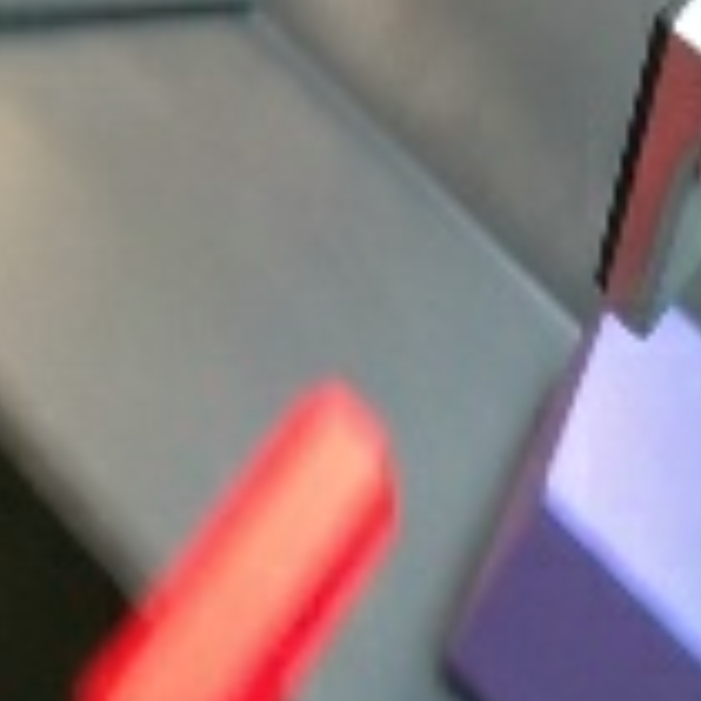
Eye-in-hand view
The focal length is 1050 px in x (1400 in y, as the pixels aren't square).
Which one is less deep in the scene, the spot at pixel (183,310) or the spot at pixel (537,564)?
the spot at pixel (537,564)
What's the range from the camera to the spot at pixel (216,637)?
roughly 158 mm
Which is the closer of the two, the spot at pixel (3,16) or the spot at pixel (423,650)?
the spot at pixel (423,650)
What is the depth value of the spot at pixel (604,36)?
roughly 546 mm
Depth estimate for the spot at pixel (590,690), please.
roughly 285 mm
